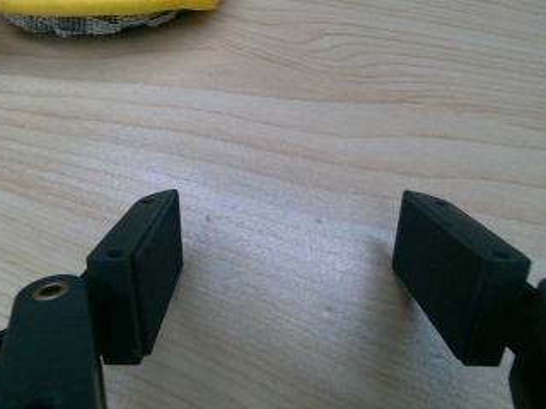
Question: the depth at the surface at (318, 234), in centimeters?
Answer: 11.3 centimeters

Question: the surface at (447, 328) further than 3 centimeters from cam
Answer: yep

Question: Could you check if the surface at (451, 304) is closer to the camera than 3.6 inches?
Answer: yep

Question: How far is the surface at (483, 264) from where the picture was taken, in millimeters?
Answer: 65 millimeters

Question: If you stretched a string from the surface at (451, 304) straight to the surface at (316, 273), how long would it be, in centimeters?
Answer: 4.1 centimeters

